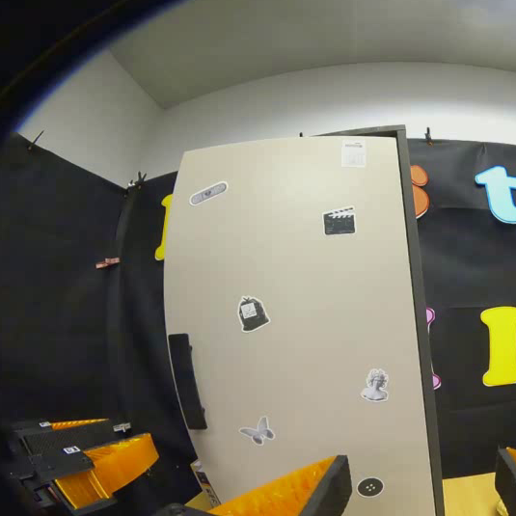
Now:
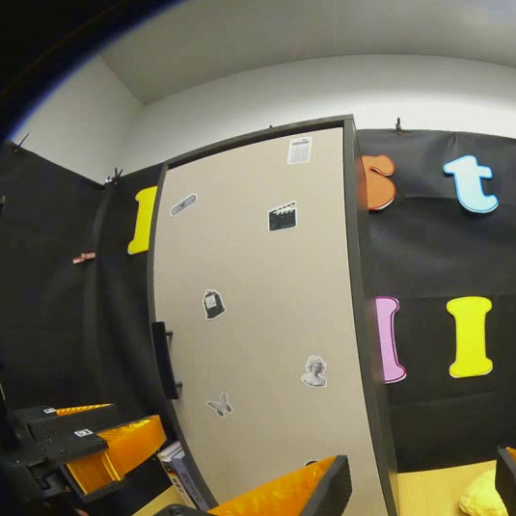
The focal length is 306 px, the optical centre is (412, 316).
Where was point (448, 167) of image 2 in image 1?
[479, 177]
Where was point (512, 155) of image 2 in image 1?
out of view
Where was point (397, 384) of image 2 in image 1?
[435, 393]
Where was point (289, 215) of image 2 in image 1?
[347, 220]
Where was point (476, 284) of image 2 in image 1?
[508, 294]
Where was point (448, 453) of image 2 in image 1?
[483, 460]
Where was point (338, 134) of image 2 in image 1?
[391, 142]
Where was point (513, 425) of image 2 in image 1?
out of view
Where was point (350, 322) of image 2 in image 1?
[412, 330]
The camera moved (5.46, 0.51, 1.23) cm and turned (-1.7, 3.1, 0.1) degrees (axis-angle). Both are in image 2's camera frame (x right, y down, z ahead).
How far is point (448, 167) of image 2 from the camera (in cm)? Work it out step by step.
Match in image 1: (479, 177)
Lens distortion: too large to triangulate
Depth ≈ 89.3 cm
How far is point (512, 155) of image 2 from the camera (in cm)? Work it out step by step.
Match in image 1: out of view, so can't triangulate
Depth ≈ 94.0 cm
